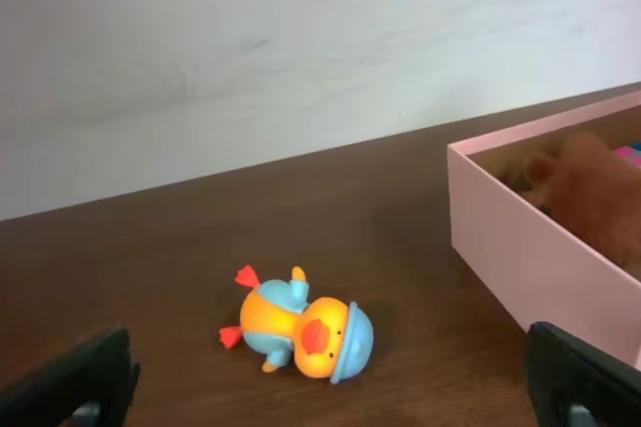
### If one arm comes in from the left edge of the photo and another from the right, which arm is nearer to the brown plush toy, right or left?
right

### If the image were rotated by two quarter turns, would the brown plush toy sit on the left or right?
left

